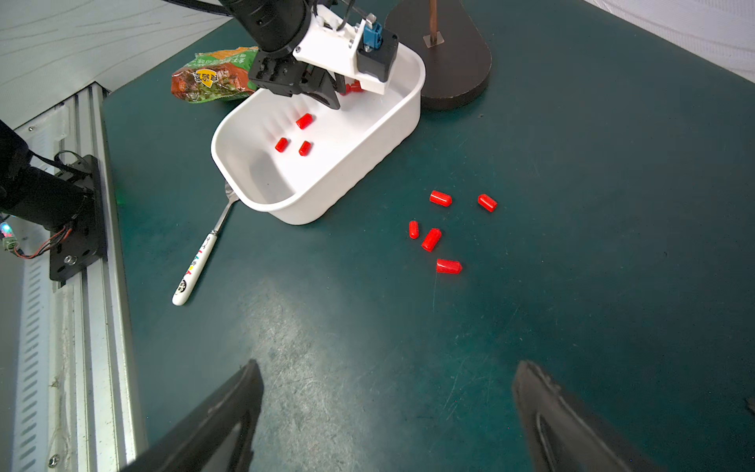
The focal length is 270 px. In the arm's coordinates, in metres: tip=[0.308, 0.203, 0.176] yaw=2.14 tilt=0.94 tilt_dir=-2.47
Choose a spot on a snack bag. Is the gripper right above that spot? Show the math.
Snack bag: pixel (213, 77)
Going straight down, the gripper lands at: (408, 377)
Offset right in the picture ~ -0.262 m
Offset up in the picture ~ 0.352 m
Picture right, in the arm's axes = (cos(yaw), sin(yaw)) = (cos(2.14), sin(2.14)) = (-0.539, 0.842)
Picture up, in the arm's axes = (-sin(yaw), cos(yaw)) = (-0.842, -0.539)
Move = offset right * picture right + offset up * picture up = -0.262 * (-0.539, 0.842) + 0.352 * (-0.842, -0.539) = (-0.155, -0.410) m
Goal = tip + move = (0.308, 0.203) + (-0.155, -0.410) = (0.153, -0.207) m
Distance to move = sqrt((-0.155)**2 + (-0.410)**2) = 0.438 m
Lined up (within 0.02 m)? 0.438 >= 0.02, so no
